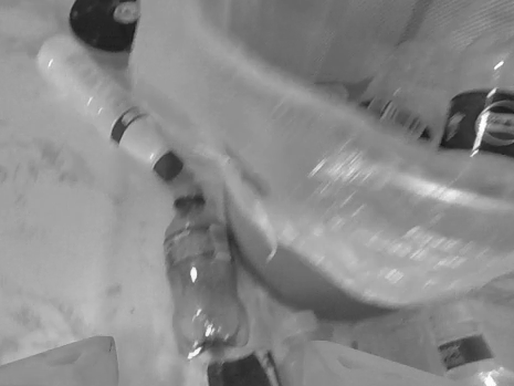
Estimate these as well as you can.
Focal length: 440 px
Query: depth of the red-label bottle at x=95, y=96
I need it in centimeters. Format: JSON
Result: {"value_cm": 45.2}
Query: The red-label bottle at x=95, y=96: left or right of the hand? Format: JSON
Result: {"value": "left"}
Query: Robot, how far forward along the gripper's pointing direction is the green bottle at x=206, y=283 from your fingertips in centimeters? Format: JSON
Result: {"value_cm": 22.2}
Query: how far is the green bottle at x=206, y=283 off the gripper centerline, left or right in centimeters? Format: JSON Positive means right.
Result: {"right_cm": -0.4}
